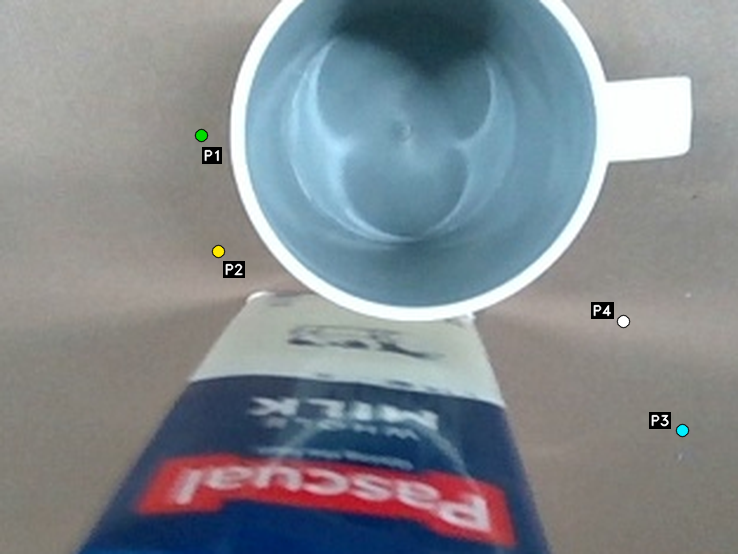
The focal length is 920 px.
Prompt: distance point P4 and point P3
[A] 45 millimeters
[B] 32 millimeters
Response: A

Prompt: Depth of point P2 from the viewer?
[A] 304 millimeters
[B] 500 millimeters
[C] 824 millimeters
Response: A

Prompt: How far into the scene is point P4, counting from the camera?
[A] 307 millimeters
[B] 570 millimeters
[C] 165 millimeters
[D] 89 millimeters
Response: A

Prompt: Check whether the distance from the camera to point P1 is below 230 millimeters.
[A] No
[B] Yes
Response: A

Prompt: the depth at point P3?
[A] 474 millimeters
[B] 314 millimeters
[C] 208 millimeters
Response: B

